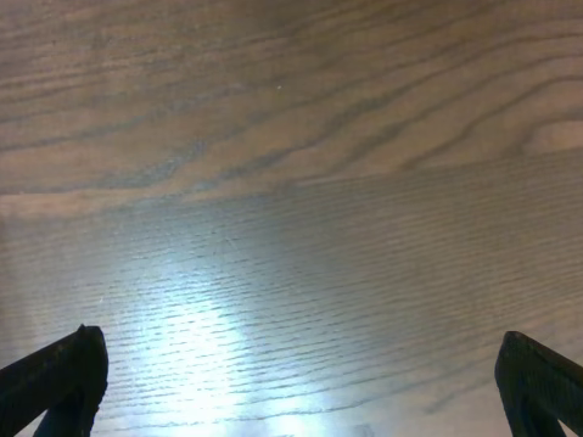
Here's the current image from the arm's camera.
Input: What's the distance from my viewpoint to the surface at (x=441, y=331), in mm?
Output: 270 millimetres
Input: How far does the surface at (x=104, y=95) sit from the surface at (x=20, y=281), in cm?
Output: 13.5 centimetres
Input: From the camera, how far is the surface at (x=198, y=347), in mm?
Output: 272 millimetres
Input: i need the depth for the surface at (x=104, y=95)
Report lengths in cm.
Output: 23.7 centimetres
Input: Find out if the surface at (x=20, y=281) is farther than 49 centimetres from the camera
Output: No
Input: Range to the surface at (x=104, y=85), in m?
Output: 0.236 metres
